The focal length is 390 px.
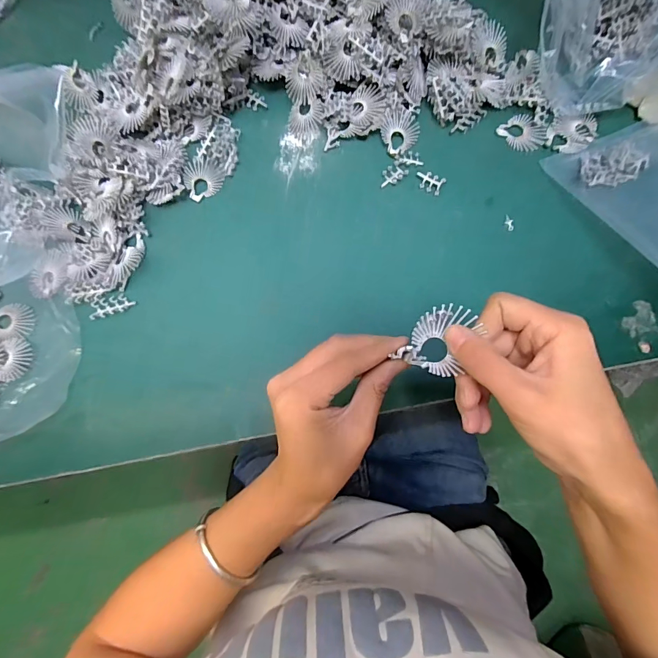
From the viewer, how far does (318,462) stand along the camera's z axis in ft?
0.745

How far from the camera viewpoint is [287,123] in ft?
1.357

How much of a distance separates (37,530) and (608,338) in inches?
52.47

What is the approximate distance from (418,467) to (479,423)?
0.729ft

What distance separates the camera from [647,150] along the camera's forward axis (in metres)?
0.377

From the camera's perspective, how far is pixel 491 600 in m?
0.318

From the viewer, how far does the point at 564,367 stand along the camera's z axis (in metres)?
0.193

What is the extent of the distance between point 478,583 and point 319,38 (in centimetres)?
51.1

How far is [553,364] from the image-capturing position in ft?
0.643

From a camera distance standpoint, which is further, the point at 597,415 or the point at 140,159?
the point at 140,159

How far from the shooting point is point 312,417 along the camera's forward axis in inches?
8.51

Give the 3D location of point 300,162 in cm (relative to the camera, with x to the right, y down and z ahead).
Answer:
(-2.9, -17.3, 40.4)

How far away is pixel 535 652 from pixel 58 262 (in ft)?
1.548

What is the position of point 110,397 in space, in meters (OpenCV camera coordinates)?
(-0.202, 0.063, 0.361)

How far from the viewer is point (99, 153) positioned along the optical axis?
0.375 m

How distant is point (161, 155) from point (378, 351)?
31.9cm

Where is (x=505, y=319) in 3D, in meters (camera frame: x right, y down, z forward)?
(0.096, -0.005, 0.214)

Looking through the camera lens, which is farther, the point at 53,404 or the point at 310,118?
the point at 310,118

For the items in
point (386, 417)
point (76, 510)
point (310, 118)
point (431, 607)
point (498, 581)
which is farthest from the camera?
point (76, 510)

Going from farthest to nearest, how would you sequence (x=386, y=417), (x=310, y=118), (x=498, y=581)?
(x=386, y=417), (x=310, y=118), (x=498, y=581)

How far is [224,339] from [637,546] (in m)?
0.329

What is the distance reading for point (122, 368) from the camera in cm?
36.3

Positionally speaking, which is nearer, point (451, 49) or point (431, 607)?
point (431, 607)
